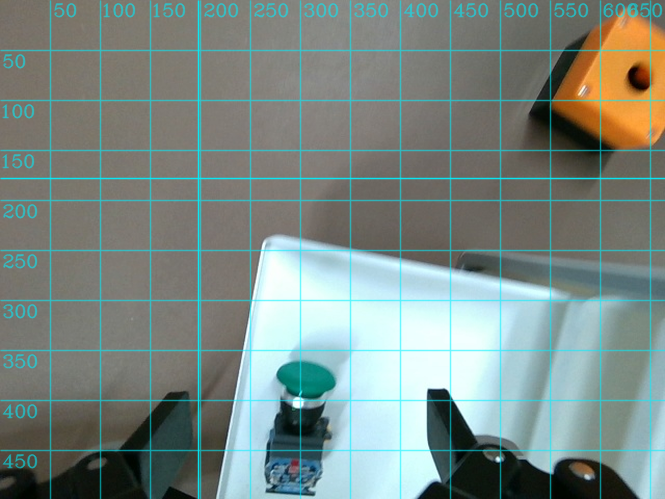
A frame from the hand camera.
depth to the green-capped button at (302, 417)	248 mm
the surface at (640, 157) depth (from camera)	374 mm
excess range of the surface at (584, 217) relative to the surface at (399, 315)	85 mm
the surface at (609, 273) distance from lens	195 mm
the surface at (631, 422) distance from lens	181 mm
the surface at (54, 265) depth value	334 mm
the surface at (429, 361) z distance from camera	293 mm
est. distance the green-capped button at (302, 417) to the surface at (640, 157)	383 mm
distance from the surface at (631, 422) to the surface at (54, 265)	405 mm
